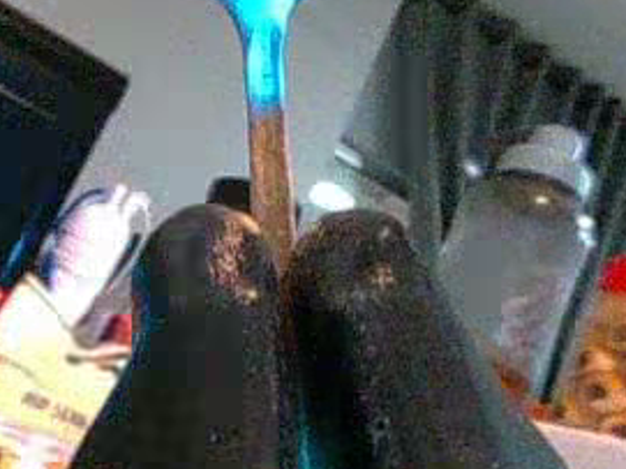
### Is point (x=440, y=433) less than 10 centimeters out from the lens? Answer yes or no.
Yes

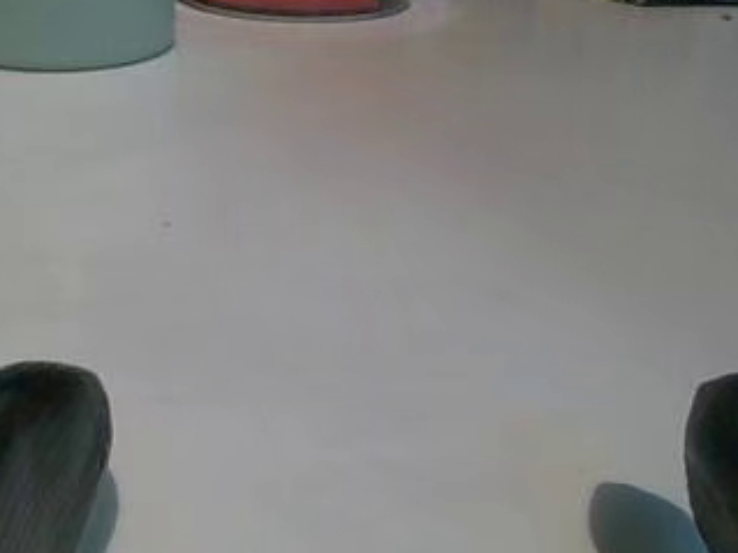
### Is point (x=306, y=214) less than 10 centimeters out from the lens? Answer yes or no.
No

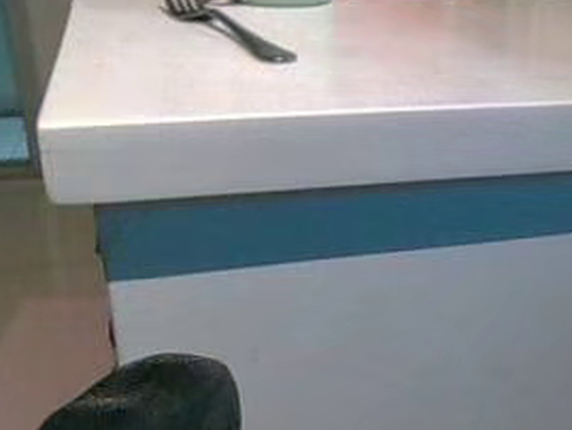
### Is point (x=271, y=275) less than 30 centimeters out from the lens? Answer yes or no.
No

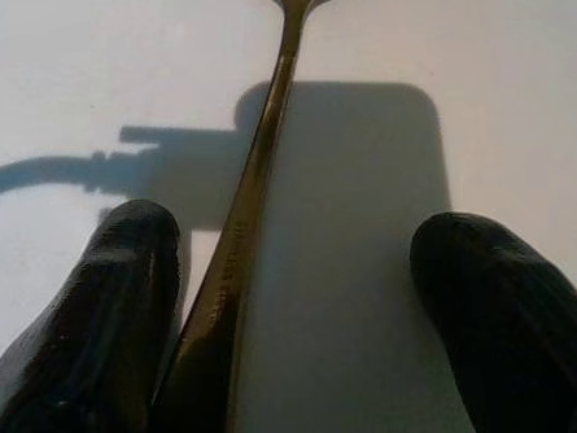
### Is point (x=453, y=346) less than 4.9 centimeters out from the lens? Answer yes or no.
No

